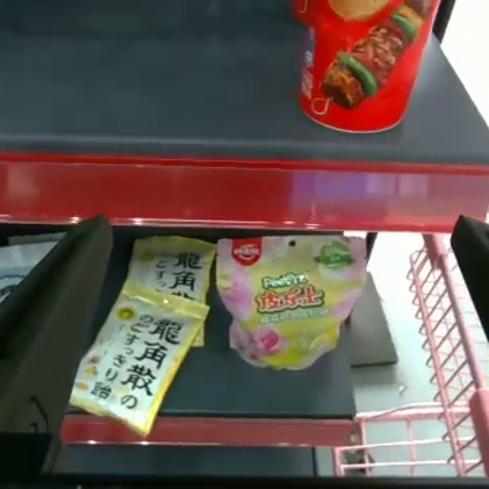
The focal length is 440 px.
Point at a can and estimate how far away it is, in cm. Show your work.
Pixel: (370, 34)
Edges: (305, 52), (417, 70)
Size in pixels = √((417 − 305)² + (70 − 52)²) = 113 px
True size ≈ 6.2 cm
Distance = focal length × true size ÷ size in pixels = 440 × 6.2 ÷ 113 = 24.1 cm
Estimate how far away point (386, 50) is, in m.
0.226
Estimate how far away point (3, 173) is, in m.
0.243
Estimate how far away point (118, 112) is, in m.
0.266
